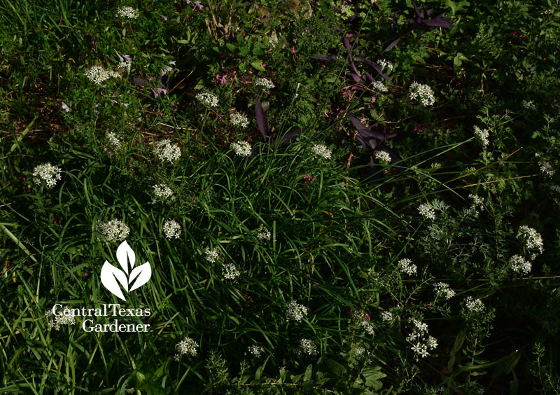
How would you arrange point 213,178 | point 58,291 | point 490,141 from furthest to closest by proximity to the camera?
point 490,141 > point 213,178 > point 58,291

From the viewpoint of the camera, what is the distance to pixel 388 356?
2.81 m

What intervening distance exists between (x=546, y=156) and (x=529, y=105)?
45 cm

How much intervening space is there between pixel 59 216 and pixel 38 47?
4.49 ft

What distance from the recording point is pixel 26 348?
247cm

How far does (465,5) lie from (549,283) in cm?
253

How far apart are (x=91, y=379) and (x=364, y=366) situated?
1.47 metres

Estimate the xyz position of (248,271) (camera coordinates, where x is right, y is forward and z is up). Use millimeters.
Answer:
(-194, 2770, -460)

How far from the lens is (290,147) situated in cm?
320

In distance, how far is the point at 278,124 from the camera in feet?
11.2

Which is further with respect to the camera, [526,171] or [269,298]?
[526,171]

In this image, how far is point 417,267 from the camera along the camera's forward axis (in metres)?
3.10

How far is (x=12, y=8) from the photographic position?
3.30 meters

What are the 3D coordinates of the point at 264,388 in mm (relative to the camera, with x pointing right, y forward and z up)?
(-79, 2225, -954)

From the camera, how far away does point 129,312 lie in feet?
8.21

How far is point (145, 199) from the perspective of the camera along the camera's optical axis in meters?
2.83

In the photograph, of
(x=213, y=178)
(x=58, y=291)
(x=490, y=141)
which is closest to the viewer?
(x=58, y=291)

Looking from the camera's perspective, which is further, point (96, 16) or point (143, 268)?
point (96, 16)

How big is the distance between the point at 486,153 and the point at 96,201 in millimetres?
2728

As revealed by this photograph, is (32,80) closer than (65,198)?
No

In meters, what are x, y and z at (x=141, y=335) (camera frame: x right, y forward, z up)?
(-0.78, 2.51, -0.78)

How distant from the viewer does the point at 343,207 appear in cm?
287

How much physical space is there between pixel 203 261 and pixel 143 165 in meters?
0.69
